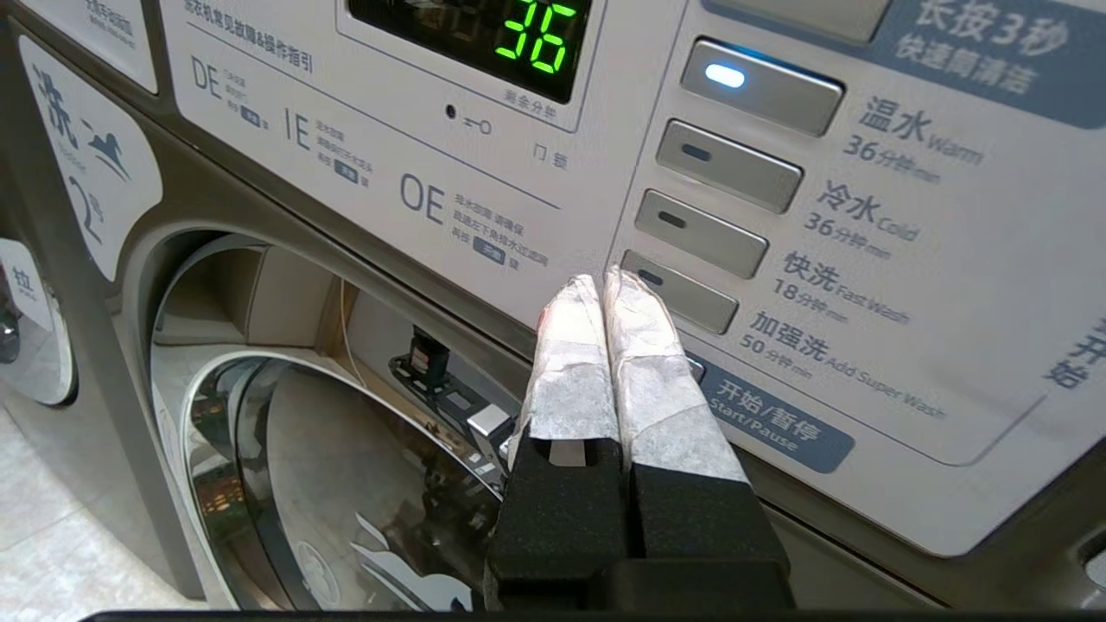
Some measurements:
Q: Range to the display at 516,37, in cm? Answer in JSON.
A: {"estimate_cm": 12.8}
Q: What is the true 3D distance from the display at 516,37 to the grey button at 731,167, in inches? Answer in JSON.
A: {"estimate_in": 2.3}
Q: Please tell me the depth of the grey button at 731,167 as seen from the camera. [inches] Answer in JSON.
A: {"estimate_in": 4.5}
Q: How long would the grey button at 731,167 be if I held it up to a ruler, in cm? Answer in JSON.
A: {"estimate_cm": 2.9}
